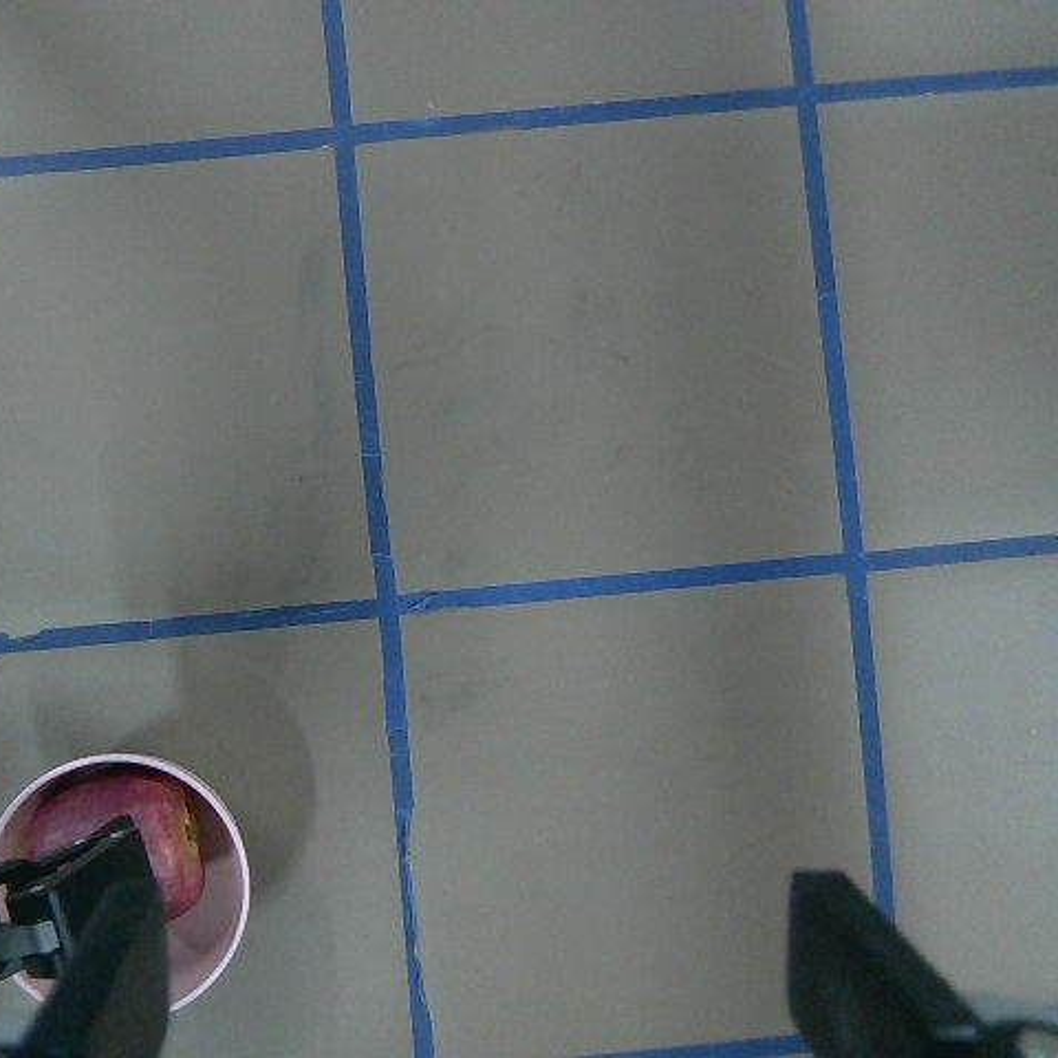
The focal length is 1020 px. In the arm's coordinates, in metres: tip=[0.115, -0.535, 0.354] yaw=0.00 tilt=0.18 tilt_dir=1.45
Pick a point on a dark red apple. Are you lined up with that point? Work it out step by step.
Dark red apple: pixel (153, 799)
Going straight down, the gripper lands at: (412, 700)
Error right in the image ~ -0.121 m
Error up in the image ~ -0.038 m
Image right, in the arm's axes = (cos(yaw), sin(yaw)) = (cos(0.00), sin(0.00)) = (1.000, 0.000)
Image up, in the arm's axes = (-sin(yaw), cos(yaw)) = (0.000, 1.000)
Move = error right * image right + error up * image up = -0.121 * (1.000, 0.000) + (-0.038) * (0.000, 1.000) = (-0.121, -0.038) m
New position = tip + move = (0.115, -0.535) + (-0.121, -0.038) = (-0.006, -0.573) m
Distance to move = sqrt((-0.121)**2 + (-0.038)**2) = 0.127 m
Lined up (within 0.02 m)? 0.127 >= 0.02, so no
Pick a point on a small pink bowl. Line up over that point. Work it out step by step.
Small pink bowl: pixel (206, 935)
Going straight down, the gripper lands at: (412, 700)
Error right in the image ~ -0.101 m
Error up in the image ~ -0.106 m
Image right, in the arm's axes = (cos(yaw), sin(yaw)) = (cos(0.00), sin(0.00)) = (1.000, 0.000)
Image up, in the arm's axes = (-sin(yaw), cos(yaw)) = (0.000, 1.000)
Move = error right * image right + error up * image up = -0.101 * (1.000, 0.000) + (-0.106) * (0.000, 1.000) = (-0.101, -0.106) m
New position = tip + move = (0.115, -0.535) + (-0.101, -0.106) = (0.014, -0.641) m
Distance to move = sqrt((-0.101)**2 + (-0.106)**2) = 0.146 m
Lined up before moving (within 0.02 m)? 0.146 >= 0.02, so no
